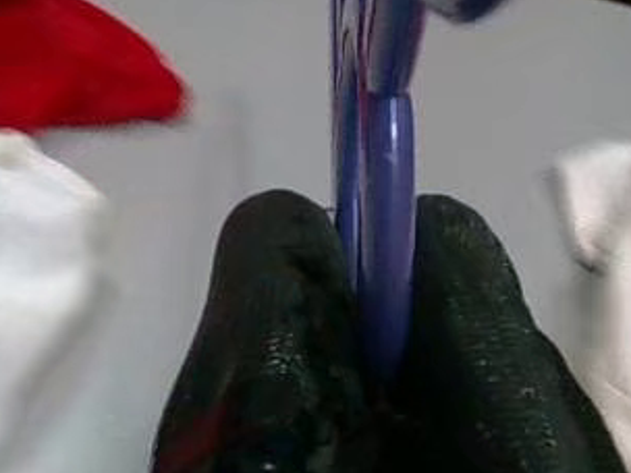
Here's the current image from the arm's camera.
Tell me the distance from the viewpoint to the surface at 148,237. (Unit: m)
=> 0.281
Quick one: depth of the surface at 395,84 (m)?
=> 0.070
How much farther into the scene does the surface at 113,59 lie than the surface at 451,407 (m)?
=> 0.266
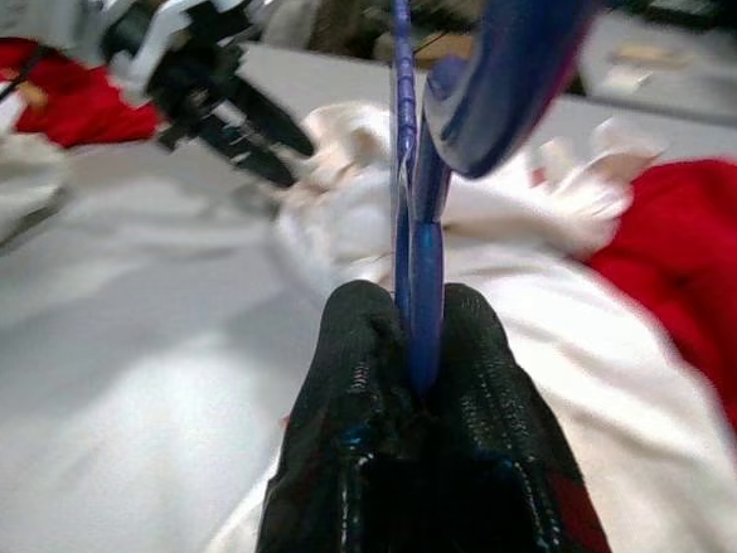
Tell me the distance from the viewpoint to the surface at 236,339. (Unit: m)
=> 0.279
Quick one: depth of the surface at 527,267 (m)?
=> 0.246
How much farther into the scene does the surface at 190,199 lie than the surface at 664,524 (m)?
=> 0.217
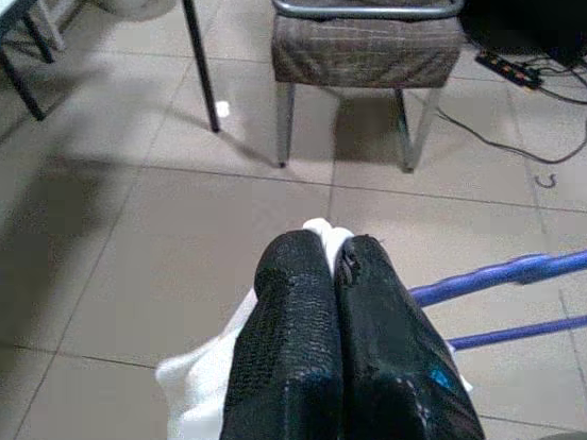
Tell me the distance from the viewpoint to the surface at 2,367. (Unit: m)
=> 0.872
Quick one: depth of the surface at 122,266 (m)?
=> 0.990
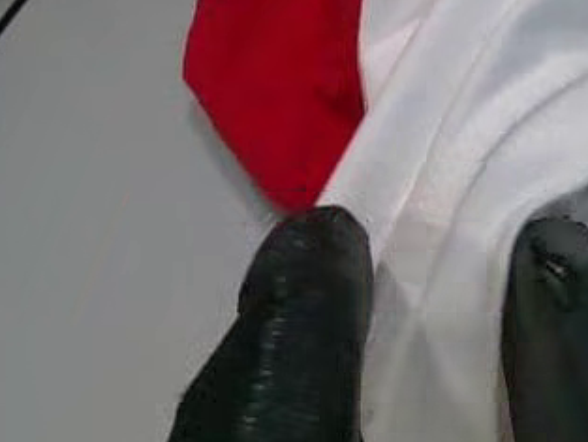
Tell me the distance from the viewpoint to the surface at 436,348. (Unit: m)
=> 0.096
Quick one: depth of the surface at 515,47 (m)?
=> 0.104
